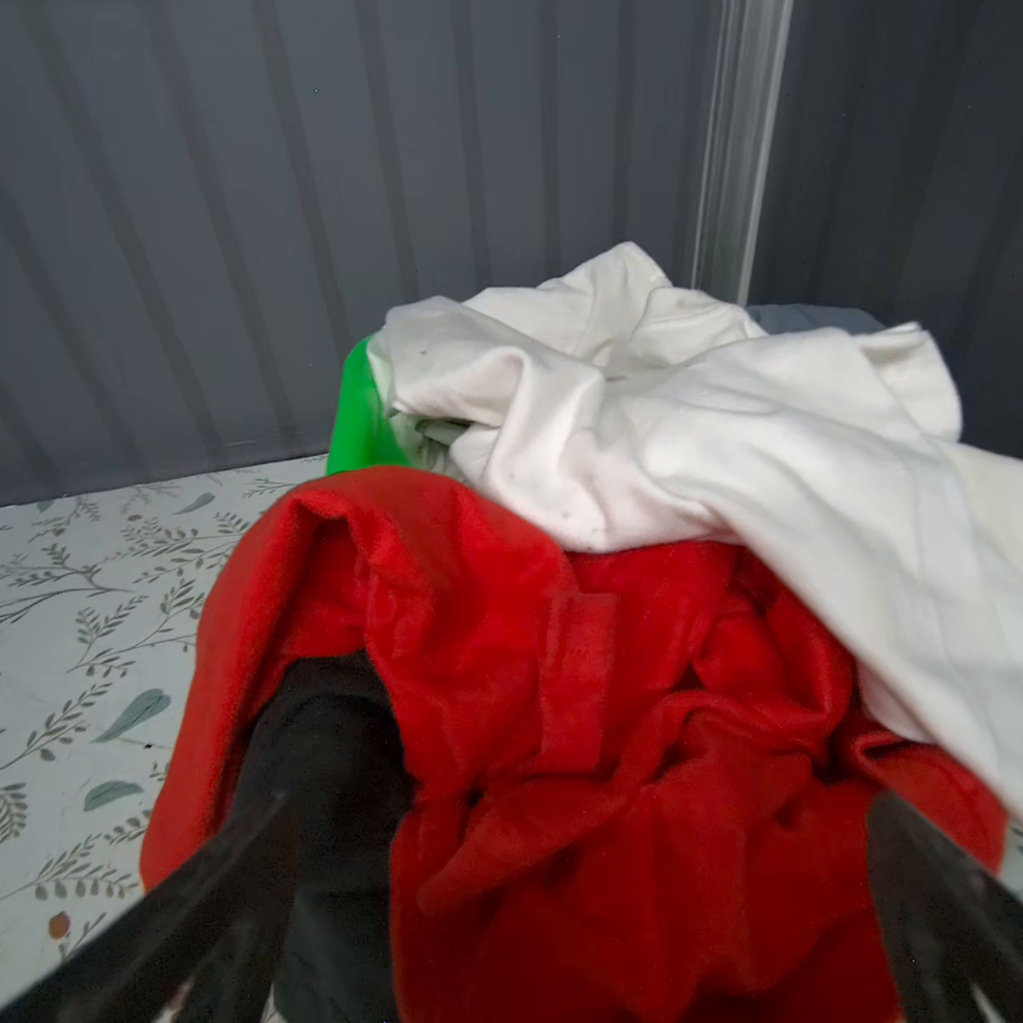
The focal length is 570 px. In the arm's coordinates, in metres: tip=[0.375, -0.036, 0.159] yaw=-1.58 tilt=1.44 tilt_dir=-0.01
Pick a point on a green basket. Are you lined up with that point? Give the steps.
Green basket: pixel (366, 445)
Spot straight below the gripper: (576, 941)
Offset right in the image ≈ -0.105 m
Offset up in the image ≈ 0.205 m
Image right, in the arm's axes = (cos(yaw), sin(yaw)) = (cos(-1.58), sin(-1.58)) = (-0.009, -1.000)
Image up, in the arm's axes = (-sin(yaw), cos(yaw)) = (1.000, -0.009)
Move = offset right × image right + offset up × image up = -0.105 × (-0.009, -1.000) + 0.205 × (1.000, -0.009) = (0.206, 0.103) m
Goal = tip + move = (0.375, -0.036) + (0.206, 0.103) = (0.581, 0.067) m
Distance to move = √(0.206² + 0.103²) = 0.230 m
Lined up (within 0.02 m)? 0.230 ≥ 0.02, so no
